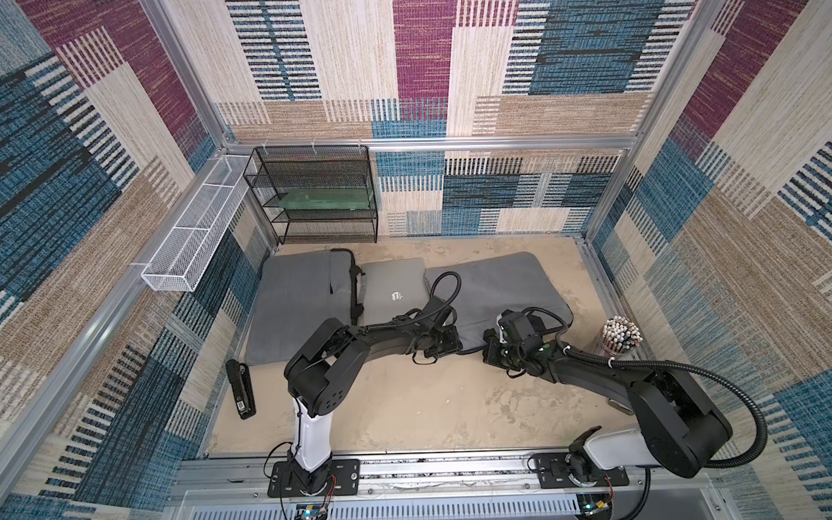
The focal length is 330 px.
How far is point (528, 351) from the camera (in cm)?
71.1
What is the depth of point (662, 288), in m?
0.906
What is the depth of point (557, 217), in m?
1.218
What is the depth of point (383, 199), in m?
1.143
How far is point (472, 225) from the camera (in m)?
1.247
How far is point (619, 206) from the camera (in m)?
1.094
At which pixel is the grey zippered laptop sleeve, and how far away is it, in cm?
(330, 282), 107.5 cm
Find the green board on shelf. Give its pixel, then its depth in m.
(325, 199), 0.955 m
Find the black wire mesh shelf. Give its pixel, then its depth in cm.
(325, 199), 95.5 cm
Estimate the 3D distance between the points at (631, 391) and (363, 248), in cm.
94.2
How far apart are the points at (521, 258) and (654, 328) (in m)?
0.437
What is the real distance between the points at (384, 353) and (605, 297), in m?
0.834
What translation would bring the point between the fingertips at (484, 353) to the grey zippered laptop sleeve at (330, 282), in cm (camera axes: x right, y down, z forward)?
-47.2, -19.3, 15.6
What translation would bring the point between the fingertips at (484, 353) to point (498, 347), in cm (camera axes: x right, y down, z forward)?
1.8, -3.9, -9.5
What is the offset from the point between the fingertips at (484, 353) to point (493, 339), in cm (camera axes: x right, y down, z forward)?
0.5, -5.9, -9.2
